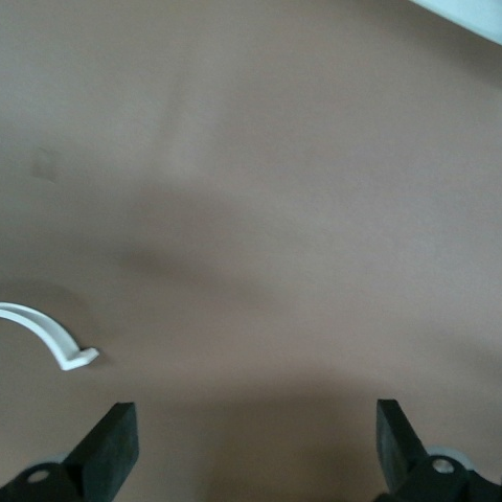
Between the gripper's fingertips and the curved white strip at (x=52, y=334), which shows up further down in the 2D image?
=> the gripper's fingertips
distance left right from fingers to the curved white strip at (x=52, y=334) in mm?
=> left 222 millimetres
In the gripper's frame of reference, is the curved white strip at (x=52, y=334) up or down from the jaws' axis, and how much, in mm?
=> down 37 millimetres
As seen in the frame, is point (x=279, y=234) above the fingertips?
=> yes
